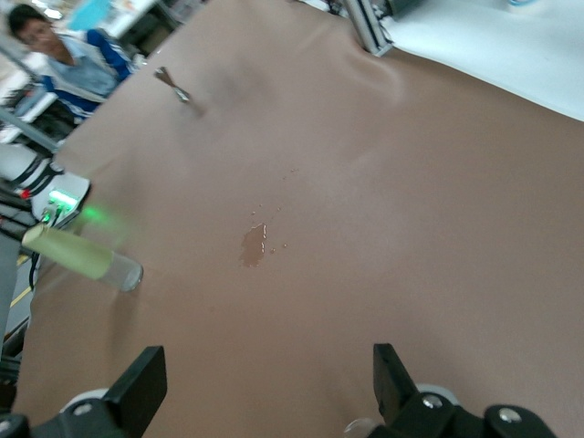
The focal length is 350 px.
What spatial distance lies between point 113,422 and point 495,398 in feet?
1.332

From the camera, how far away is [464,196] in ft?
1.663

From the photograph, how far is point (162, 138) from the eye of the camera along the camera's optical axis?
3.733 ft

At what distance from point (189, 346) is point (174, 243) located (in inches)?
10.45

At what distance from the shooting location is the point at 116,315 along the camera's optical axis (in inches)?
31.37

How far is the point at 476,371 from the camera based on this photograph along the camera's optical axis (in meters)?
0.395

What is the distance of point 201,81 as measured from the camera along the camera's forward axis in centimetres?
120.5

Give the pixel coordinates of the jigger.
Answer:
(173, 84)

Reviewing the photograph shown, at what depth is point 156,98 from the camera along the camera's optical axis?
134.8 centimetres

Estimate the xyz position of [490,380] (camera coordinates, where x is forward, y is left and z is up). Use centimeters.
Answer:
(38.4, -21.5, -17.6)

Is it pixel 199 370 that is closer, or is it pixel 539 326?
pixel 539 326

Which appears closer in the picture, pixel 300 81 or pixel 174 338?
pixel 174 338

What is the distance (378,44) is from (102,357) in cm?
89.9

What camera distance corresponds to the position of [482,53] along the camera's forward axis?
2.065 ft

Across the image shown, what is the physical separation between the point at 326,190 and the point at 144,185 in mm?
634

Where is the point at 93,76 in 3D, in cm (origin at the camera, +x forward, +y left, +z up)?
(204.2, 117.1, 84.1)

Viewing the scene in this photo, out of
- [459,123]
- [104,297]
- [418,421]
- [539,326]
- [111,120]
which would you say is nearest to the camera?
[418,421]

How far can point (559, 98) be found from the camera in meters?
0.504
